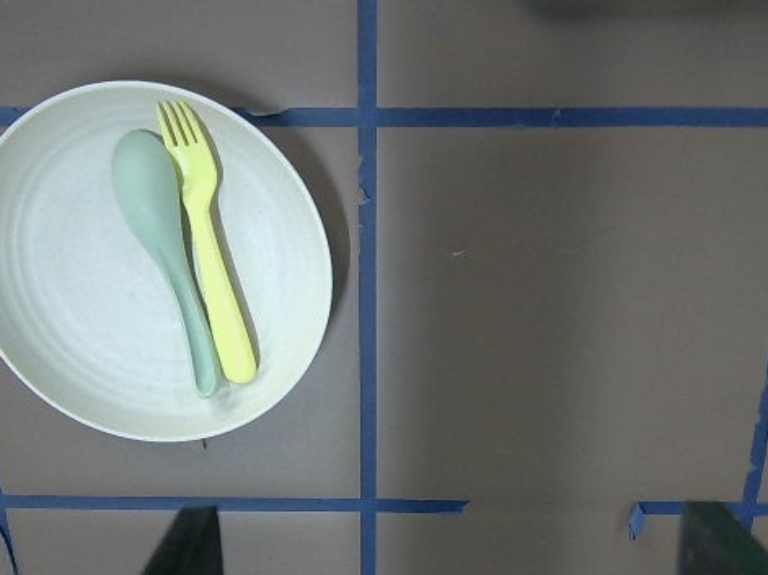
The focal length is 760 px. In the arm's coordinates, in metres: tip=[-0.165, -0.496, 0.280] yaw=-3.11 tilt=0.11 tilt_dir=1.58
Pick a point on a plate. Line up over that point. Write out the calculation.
Plate: at (74, 302)
Where the gripper would land: (425, 246)
Gap right in the picture ≈ -0.203 m
Gap up in the picture ≈ -0.030 m
Picture right, in the arm's axes = (cos(yaw), sin(yaw)) = (cos(-3.11), sin(-3.11)) = (-1.000, -0.032)
Picture up, in the arm's axes = (-sin(yaw), cos(yaw)) = (0.032, -1.000)
Move = gap right × picture right + gap up × picture up = -0.203 × (-1.000, -0.032) + (-0.030) × (0.032, -1.000) = (0.202, 0.036) m
Target = tip + move = (-0.165, -0.496) + (0.202, 0.036) = (0.037, -0.460) m
Distance to move = √(0.202² + 0.036²) = 0.205 m
Already lined up (within 0.02 m)? 0.205 ≥ 0.02, so no
